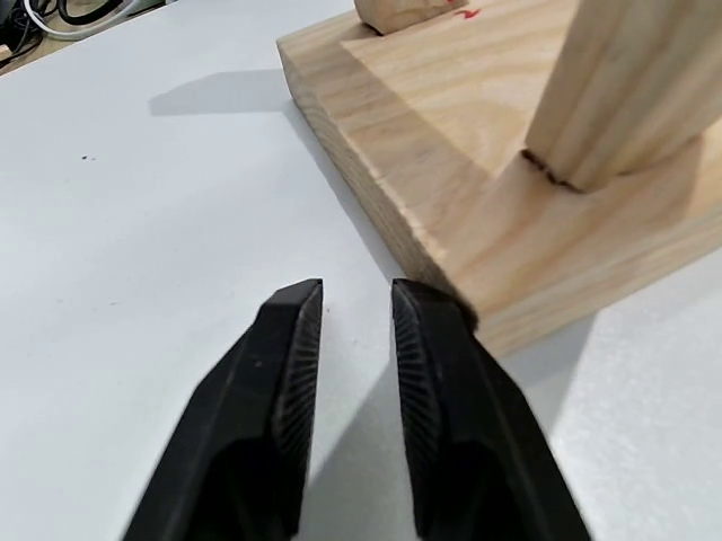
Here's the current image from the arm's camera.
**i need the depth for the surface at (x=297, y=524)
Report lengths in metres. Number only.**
0.075

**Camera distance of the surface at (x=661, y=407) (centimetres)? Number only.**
8.6

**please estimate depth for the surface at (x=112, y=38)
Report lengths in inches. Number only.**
10.9

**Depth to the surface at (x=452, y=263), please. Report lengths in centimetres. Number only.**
7.7

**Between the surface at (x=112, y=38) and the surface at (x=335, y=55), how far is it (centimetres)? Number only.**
25.0

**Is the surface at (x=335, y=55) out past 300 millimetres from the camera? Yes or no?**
no

